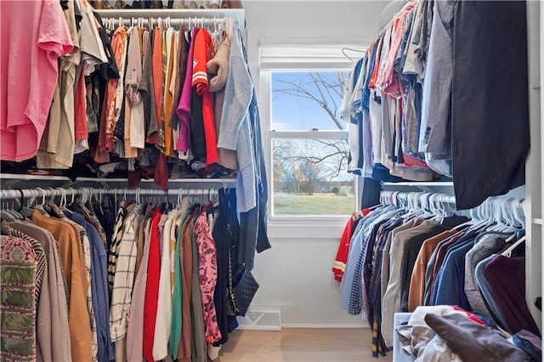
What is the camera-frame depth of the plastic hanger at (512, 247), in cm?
97.9
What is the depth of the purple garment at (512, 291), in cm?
93.6
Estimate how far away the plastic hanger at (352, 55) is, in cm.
228.3
